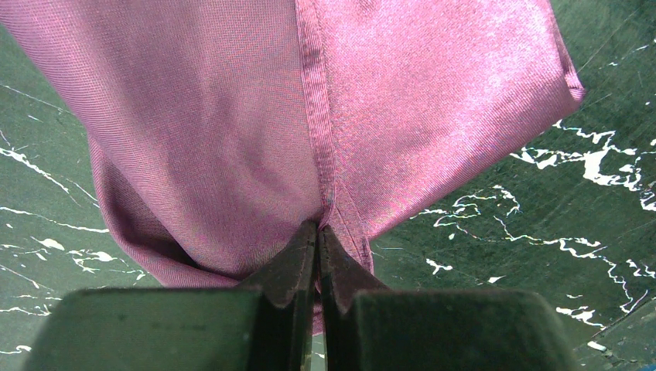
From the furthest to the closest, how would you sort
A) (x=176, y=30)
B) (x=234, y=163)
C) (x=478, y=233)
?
(x=478, y=233)
(x=234, y=163)
(x=176, y=30)

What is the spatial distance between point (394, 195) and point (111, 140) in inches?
4.04

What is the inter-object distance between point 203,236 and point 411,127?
0.284ft

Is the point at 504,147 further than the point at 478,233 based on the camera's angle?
No

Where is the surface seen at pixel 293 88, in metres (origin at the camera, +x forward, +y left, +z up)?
(0.114, 0.010, 0.034)

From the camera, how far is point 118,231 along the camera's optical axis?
125 mm

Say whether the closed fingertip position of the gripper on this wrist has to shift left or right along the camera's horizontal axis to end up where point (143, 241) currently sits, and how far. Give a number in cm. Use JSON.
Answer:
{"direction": "left", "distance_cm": 6.8}

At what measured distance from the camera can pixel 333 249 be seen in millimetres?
108

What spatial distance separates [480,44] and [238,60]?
7.7 centimetres

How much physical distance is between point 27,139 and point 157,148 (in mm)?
58

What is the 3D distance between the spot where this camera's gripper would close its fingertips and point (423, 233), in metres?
0.051

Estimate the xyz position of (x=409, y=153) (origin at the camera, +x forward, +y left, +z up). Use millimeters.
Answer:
(124, -32, 13)

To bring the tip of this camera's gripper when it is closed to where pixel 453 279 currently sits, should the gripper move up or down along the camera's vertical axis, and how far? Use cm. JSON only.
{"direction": "down", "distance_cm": 3.0}

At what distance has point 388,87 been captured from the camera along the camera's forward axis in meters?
0.114

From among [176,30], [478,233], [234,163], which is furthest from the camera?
[478,233]

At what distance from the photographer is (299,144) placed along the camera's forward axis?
0.123 meters

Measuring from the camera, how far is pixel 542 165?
5.56 inches

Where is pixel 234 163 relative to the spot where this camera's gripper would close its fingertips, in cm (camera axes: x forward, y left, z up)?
(-2.7, 3.0, 2.7)

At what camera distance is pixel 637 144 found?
138mm

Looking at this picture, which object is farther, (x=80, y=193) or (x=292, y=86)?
(x=80, y=193)

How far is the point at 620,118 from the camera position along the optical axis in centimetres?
13.1

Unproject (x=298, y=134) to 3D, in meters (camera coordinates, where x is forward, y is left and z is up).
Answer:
(0.121, 0.009, 0.020)

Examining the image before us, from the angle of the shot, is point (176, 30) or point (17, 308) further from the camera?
point (17, 308)

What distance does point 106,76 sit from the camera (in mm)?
101

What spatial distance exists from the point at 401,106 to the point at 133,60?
0.088m

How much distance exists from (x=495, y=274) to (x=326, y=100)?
0.133 meters

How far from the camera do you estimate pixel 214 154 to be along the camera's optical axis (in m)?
0.120
